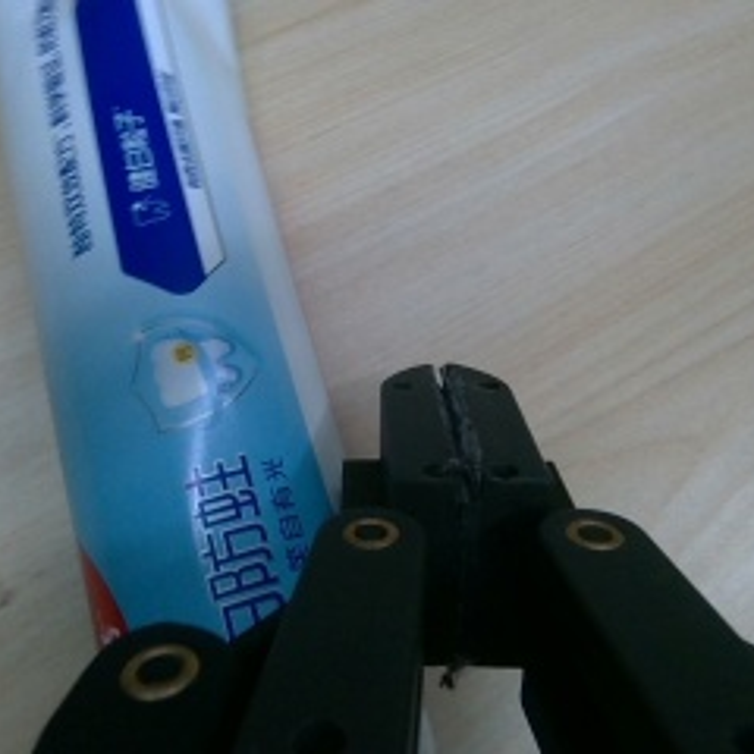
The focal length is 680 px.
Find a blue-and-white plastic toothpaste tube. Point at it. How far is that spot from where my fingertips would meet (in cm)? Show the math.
Where the fingertips would meet: pixel (438, 422), depth ~ 11.4 cm
Blue-and-white plastic toothpaste tube: pixel (196, 438), depth ~ 10.0 cm
Ahead = object depth - fingertip depth = 10.0 - 11.4 = -1.4 cm
Right of the fingertips ~ -3.7 cm
Down from the fingertips ~ 0.1 cm
Distance = sqrt(ahead**2 + right**2 + down**2) = sqrt((-1.4)**2 + (-3.7)**2 + 0.1**2) = 4.0 cm
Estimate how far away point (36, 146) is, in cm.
11.5
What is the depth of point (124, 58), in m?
0.118
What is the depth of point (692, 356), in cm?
13.8
